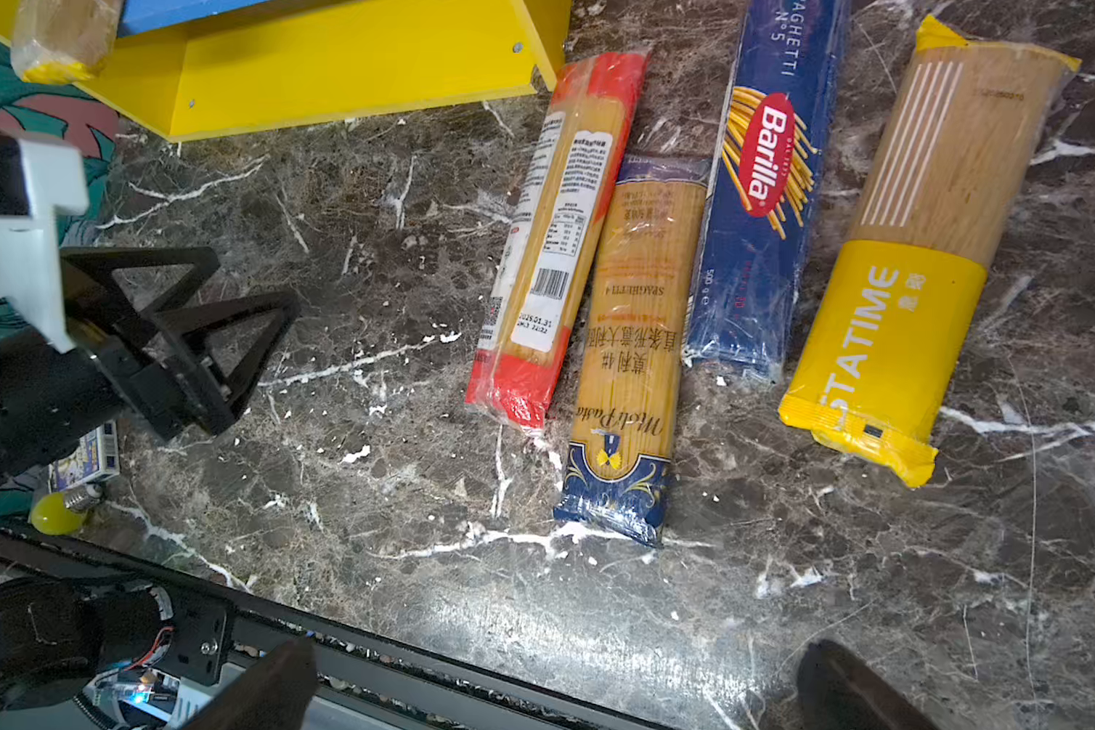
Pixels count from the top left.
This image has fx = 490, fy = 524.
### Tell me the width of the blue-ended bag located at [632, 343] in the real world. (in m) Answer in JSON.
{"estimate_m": 0.071}

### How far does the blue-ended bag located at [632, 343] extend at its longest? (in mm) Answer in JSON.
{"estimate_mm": 259}

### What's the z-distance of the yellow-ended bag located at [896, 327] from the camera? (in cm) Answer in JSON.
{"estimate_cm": 30.0}

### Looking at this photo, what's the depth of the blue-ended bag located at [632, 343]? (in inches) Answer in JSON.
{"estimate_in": 13.7}

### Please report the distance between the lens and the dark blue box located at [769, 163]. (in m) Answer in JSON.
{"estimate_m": 0.324}

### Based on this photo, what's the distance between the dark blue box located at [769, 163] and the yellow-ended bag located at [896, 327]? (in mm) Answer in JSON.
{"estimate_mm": 127}

